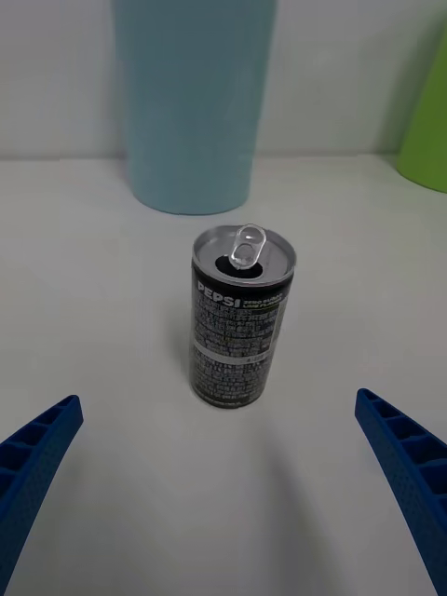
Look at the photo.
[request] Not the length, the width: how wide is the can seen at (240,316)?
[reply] 4.8 centimetres
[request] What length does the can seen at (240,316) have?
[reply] 10.6 centimetres
